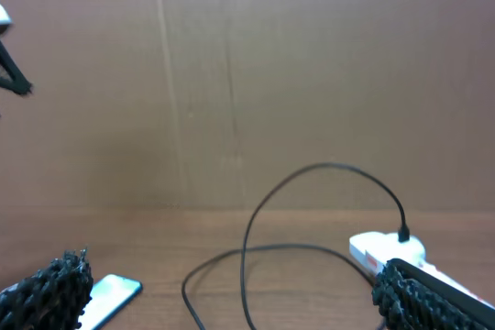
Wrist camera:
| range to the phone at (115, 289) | 0.44 meters |
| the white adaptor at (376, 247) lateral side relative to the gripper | right |
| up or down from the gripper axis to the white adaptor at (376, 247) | down |
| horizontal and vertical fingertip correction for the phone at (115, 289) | left 0.19 meters and down 0.28 meters |
